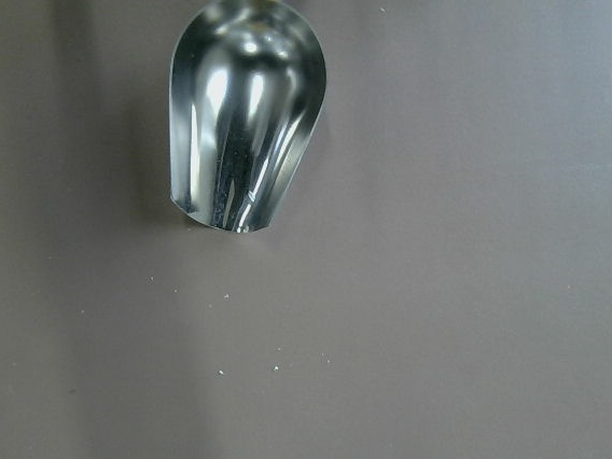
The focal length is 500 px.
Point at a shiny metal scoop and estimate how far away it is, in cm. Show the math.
Location: (249, 75)
Opposite edges: (170, 116), (317, 116)
Apparent span = 317 - 170 = 147 px
True span ~ 9.3 cm
Distance from the camera = focal length * true span / apparent span = 500 * 9.3 / 147 = 31.6 cm
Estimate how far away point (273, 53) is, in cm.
31.8
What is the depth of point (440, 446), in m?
0.370
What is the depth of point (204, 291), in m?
0.355
